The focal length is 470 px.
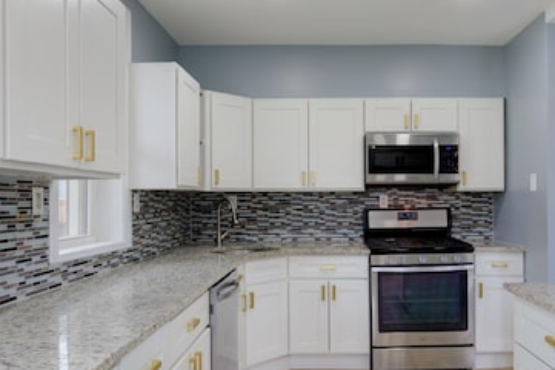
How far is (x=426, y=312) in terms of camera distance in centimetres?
321

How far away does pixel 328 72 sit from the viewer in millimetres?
3780

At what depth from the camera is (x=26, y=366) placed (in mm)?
1093

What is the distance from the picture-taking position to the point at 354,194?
3849 millimetres

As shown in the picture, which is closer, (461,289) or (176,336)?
(176,336)

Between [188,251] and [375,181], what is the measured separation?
1.48m

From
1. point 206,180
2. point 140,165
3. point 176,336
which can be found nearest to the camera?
point 176,336

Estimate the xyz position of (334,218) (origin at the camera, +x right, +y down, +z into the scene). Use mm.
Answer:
(483, 286, 3841)

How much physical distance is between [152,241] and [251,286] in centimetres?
70

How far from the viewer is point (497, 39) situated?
355 centimetres

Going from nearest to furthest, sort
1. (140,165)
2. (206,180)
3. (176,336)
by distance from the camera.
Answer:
(176,336) → (140,165) → (206,180)

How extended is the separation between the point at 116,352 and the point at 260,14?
8.39ft

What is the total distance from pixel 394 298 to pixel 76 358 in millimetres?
2507

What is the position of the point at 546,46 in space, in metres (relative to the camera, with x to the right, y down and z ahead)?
(1.77, -0.91, 2.95)

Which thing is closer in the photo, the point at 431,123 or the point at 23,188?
the point at 23,188

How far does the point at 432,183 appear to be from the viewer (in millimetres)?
3474

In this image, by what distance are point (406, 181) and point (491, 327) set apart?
1236 millimetres

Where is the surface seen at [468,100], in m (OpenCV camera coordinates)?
(1.50, -0.66, 3.55)

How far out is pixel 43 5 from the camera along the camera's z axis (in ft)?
4.64

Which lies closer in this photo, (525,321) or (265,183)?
(525,321)

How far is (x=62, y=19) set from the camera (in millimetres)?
1515

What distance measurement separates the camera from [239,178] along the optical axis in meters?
3.56

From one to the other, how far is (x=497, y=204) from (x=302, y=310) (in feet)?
6.04
